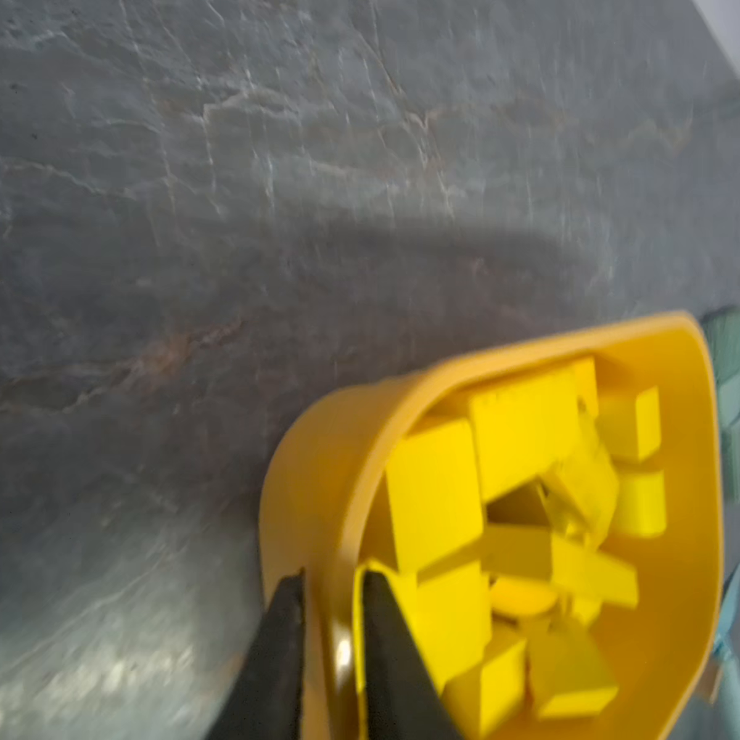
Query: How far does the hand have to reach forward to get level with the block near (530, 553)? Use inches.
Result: 1.5 in along the approach axis.
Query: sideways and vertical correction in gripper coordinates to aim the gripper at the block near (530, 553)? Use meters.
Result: Go 0.071 m right and 0.031 m down.
